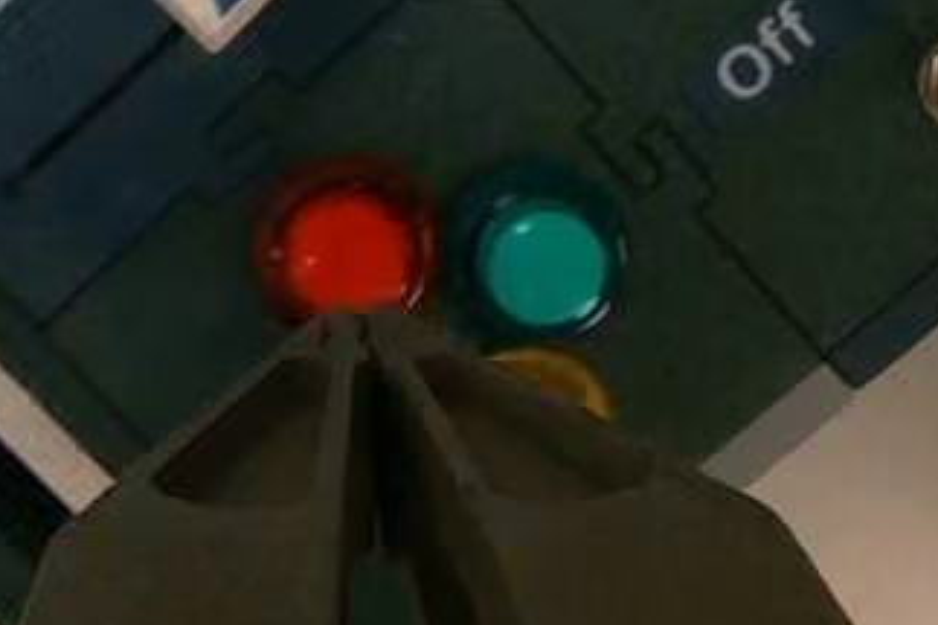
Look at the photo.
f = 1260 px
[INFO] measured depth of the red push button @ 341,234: 8.3 inches
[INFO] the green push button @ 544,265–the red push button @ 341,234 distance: 1.4 inches
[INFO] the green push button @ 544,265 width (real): 0.9 inches
